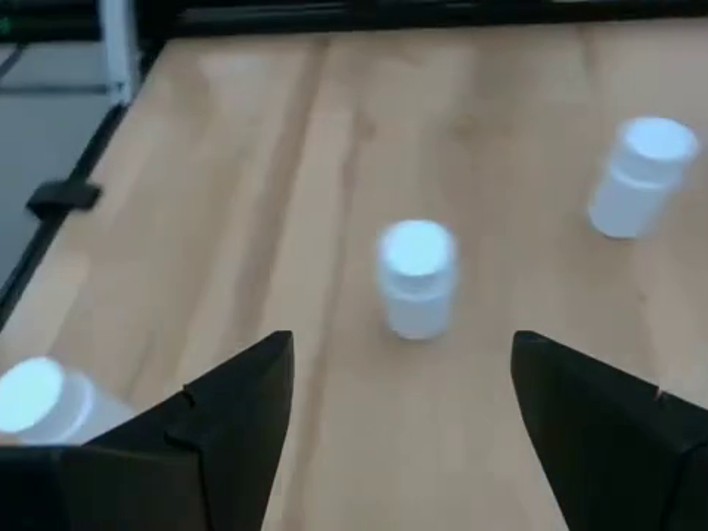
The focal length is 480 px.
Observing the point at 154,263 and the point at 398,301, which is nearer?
the point at 398,301

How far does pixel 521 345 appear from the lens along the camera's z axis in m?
0.100

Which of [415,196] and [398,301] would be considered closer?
[398,301]

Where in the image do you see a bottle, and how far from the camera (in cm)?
(415, 276), 23.7 cm

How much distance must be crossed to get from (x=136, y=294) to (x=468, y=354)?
227mm

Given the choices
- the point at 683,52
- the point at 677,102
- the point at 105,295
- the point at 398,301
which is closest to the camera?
the point at 398,301

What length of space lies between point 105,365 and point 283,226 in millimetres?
149

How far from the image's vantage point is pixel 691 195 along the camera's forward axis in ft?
1.063

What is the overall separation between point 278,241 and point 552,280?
186 millimetres

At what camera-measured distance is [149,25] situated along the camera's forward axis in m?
0.493

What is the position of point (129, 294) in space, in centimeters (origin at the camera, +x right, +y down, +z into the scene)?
(-15.7, 2.0, 33.3)

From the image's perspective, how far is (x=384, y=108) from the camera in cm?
41.2

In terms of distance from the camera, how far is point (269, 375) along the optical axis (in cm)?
8.4

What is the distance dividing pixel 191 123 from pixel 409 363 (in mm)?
301

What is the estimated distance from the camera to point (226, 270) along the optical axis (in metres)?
0.334

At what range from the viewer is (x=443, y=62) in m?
0.439

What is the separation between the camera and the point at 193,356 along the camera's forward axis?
299 millimetres

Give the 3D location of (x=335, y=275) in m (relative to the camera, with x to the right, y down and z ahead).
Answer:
(-0.012, 0.006, 0.321)
